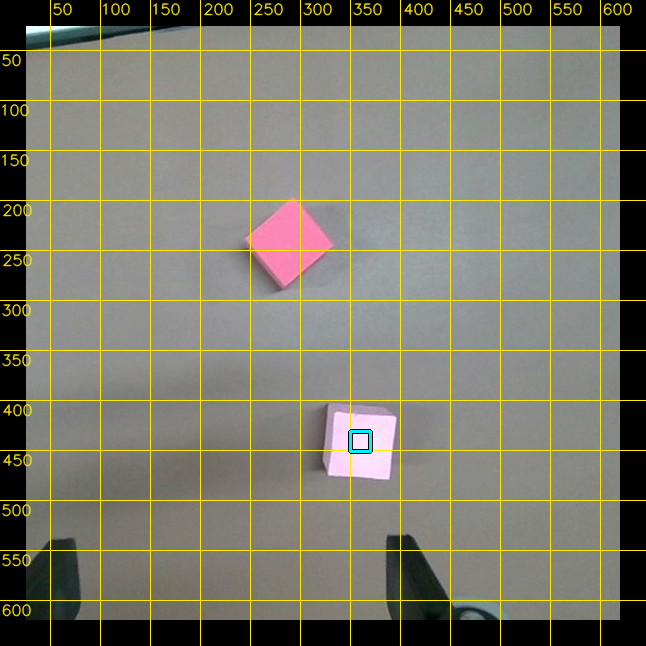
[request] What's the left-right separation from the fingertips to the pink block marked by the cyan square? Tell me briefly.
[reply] Close to 10.2cm right.
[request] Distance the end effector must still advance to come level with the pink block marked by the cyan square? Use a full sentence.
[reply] The pink block marked by the cyan square is 33.1cm ahead.
